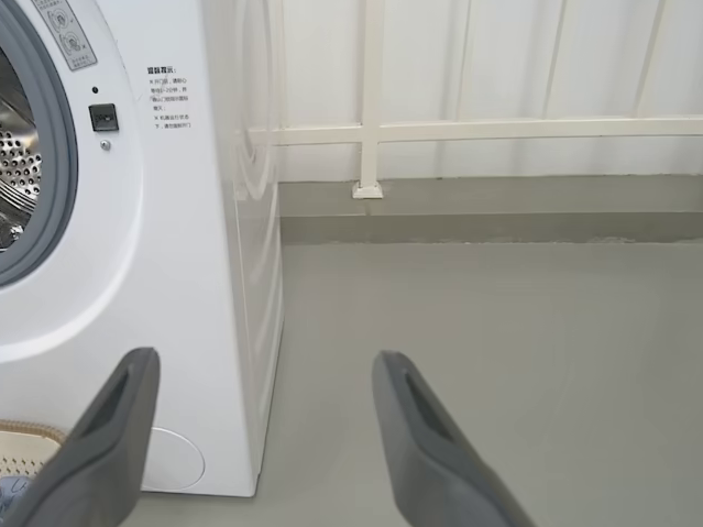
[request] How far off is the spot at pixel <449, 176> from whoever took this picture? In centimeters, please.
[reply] 142.8 cm or so.
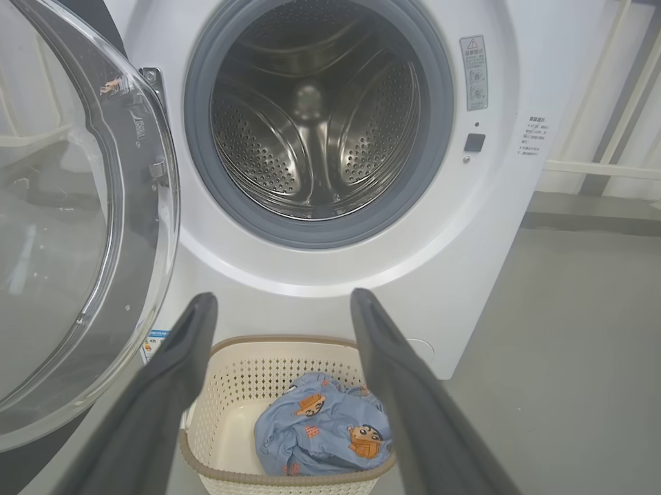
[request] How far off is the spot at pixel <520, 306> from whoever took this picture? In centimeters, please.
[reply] 91.9 cm or so.
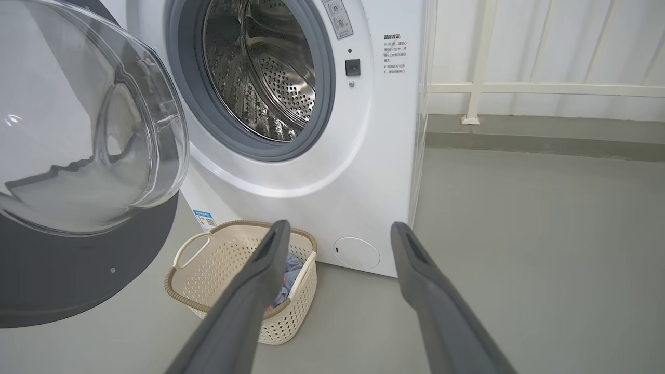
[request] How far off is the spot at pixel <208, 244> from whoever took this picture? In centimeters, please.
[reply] 59.1 cm or so.
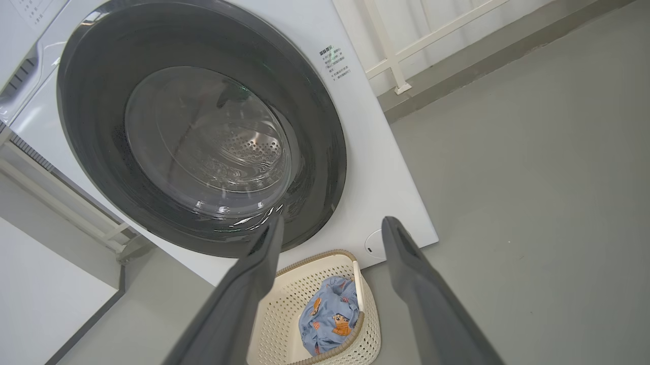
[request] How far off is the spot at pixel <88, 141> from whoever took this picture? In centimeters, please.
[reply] 40.2 cm or so.
